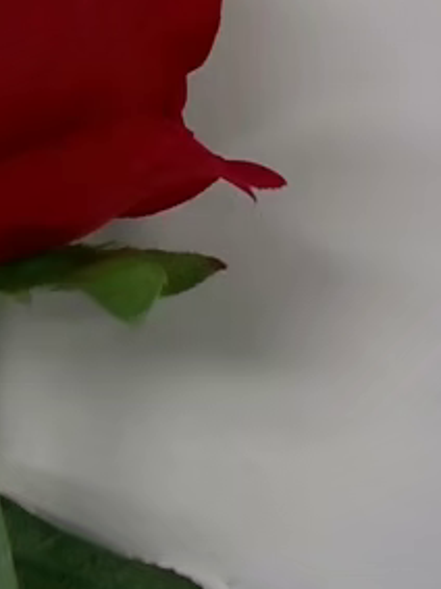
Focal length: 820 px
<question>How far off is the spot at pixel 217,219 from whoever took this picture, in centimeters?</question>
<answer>Close to 14.6 cm.</answer>
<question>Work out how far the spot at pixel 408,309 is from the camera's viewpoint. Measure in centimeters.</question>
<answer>It's roughly 14.5 cm from the lens.</answer>
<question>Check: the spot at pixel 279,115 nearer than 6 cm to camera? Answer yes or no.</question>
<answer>No</answer>
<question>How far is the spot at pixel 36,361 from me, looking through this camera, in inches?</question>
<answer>5.9 in from the camera.</answer>
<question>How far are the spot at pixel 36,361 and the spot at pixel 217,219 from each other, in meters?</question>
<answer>They're about 0.043 m apart.</answer>
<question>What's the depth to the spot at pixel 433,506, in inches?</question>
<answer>The camera is 5.9 in from the spot at pixel 433,506.</answer>
